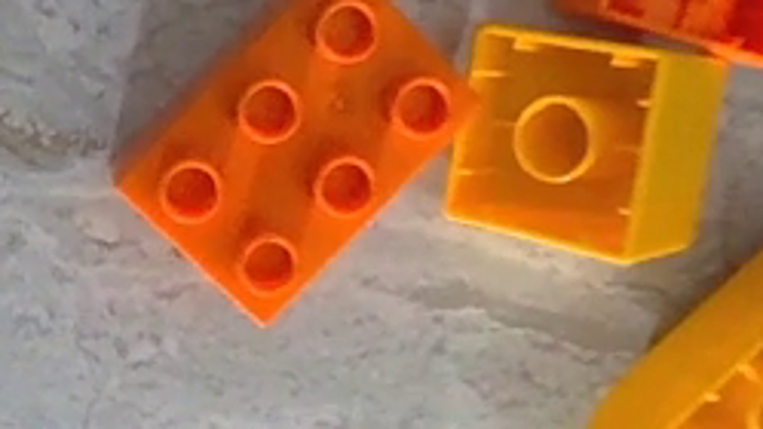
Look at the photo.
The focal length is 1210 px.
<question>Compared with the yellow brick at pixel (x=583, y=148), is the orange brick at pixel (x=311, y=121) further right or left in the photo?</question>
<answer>left</answer>
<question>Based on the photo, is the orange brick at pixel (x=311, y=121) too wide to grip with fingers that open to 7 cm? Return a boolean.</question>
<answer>false</answer>
